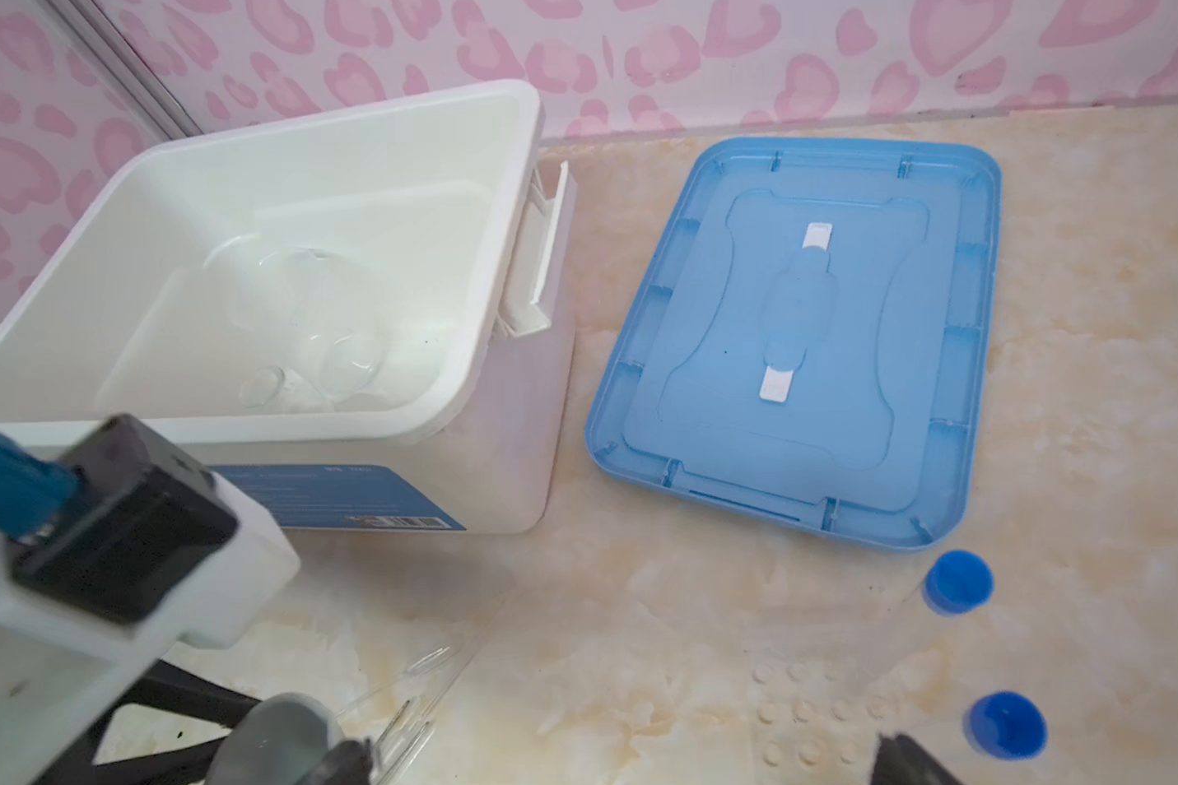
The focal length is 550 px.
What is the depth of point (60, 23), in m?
0.616
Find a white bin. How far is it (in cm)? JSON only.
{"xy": [402, 186], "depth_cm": 39.3}
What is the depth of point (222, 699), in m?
0.198
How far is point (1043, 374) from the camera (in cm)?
35.8
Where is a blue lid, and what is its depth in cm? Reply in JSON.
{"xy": [797, 367], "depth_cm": 39.3}
